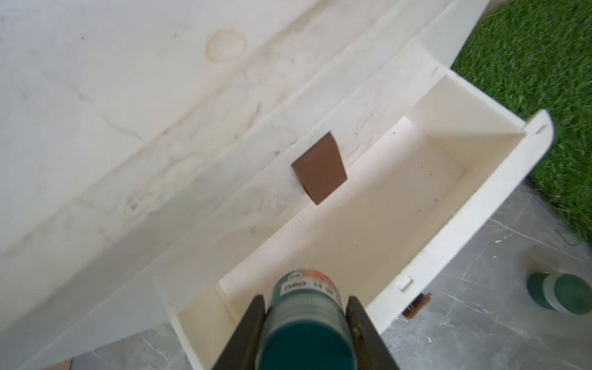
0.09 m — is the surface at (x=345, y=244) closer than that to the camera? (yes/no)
No.

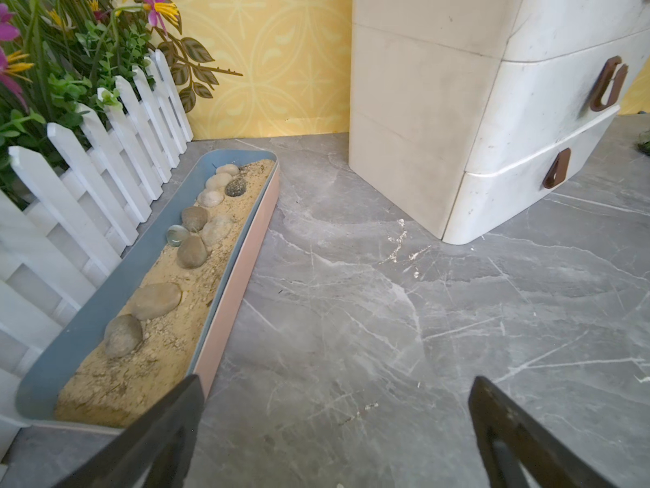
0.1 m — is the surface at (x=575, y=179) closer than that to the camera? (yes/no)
No.

